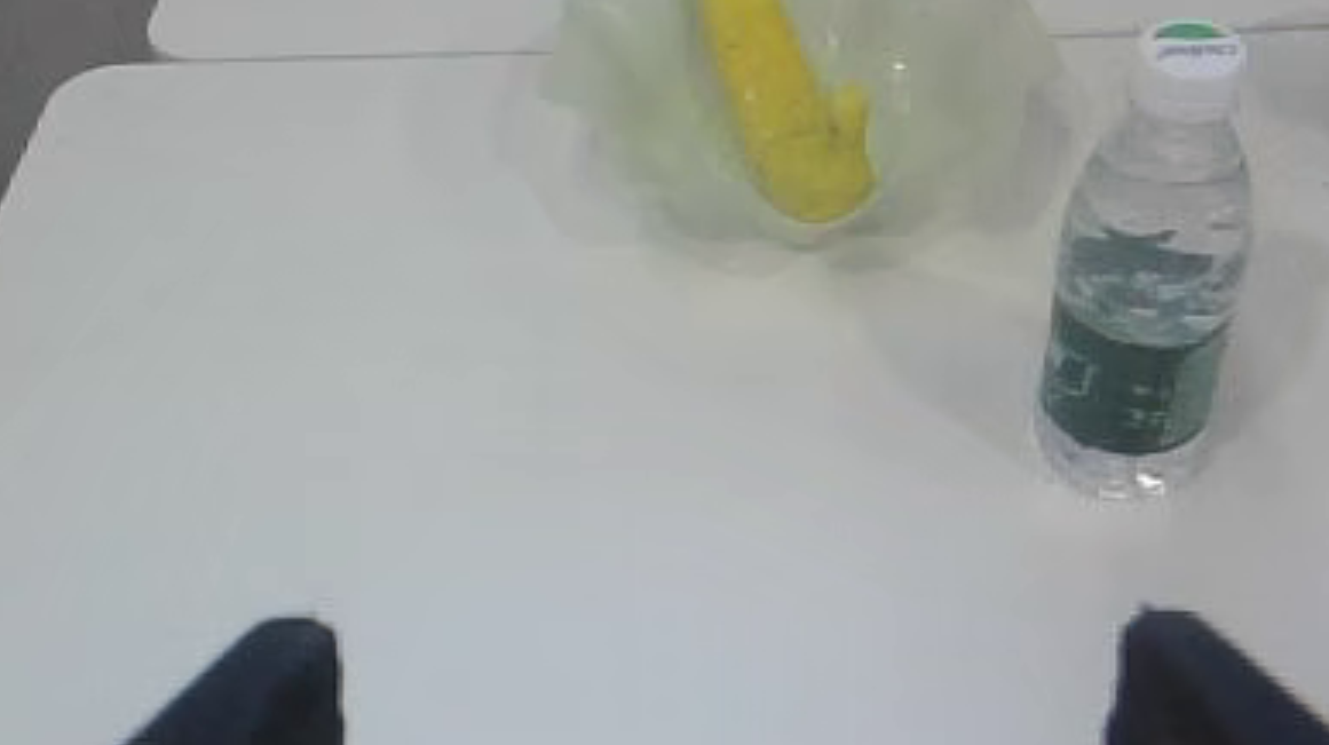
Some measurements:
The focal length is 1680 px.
Swinging the camera right or left would put the bottle at pixel (1152,252) farther from the centre of view. Which is it?
Left.
If this picture were rotated 90 degrees counterclockwise, which of the banana or the bottle at pixel (1152,252) would be further left?
The banana.
Project the centers of the banana and the bottle at pixel (1152,252) onto the image's horizontal axis. Which end of the resulting interval, right or left, comes from the bottle at pixel (1152,252)?
Right.
